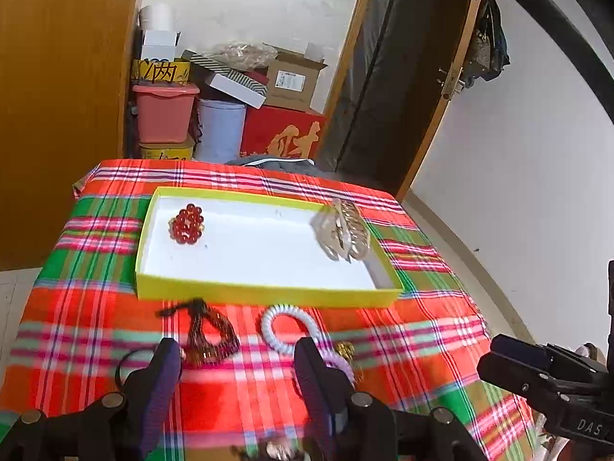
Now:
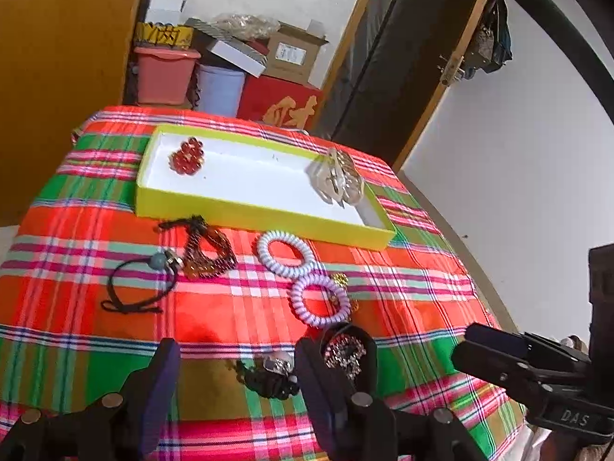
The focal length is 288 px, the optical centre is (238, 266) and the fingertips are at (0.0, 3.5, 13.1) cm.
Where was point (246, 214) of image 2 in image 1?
[249, 292]
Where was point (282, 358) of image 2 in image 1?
[286, 445]
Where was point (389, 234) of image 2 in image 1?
[397, 292]
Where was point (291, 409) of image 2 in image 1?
out of view
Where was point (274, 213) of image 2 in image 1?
[278, 290]
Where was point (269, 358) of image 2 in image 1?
[272, 444]
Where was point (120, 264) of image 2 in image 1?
[126, 354]
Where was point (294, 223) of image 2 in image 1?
[298, 295]
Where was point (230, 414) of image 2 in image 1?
out of view
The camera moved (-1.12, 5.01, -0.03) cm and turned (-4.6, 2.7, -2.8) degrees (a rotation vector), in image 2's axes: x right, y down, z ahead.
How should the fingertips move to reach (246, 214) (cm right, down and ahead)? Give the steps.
In image 1: (249, 292)
Lens distortion: small
Without the rotation = (249, 292) rotated by (4.6, -2.7, 2.8) degrees = (235, 269)
Parallax in y = 269 - 214 = 55 px
Pixels from centre = 269 - 266 = 3 px
Depth = (focal length * move down - pixels from centre * move ahead) / parallax = (288 * 5.01 - 3 * (-0.03)) / 55 = (1442.88 - (-0.09)) / 55 = 1442.97 / 55 = 26.2 cm
Right of the camera = (x - centre x) * depth / focal length = (246 - 238) * 26.2 / 288 = 0.7 cm
Down from the camera = (y - centre y) * depth / focal length = (214 - 266) * 26.2 / 288 = -4.7 cm
From the fingertips = (right, down, depth) - fingertips = (0.7, -4.7, 26.2) - (0.0, 3.5, 13.1) = (0.7, -8.2, 13.1) cm
Between the fingers? no
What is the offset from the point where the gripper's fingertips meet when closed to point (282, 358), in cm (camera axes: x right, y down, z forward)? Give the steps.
In image 1: (286, 445)
Lens distortion: too large to triangulate
Estimated depth ≈ 18.5 cm
Right of the camera ≈ 3.0 cm
Down from the camera ≈ 6.1 cm
From the fingertips = (right, down, depth) - fingertips = (3.0, 6.1, 18.5) - (0.0, 3.5, 13.1) = (3.0, 2.6, 5.4) cm
Between the fingers? no
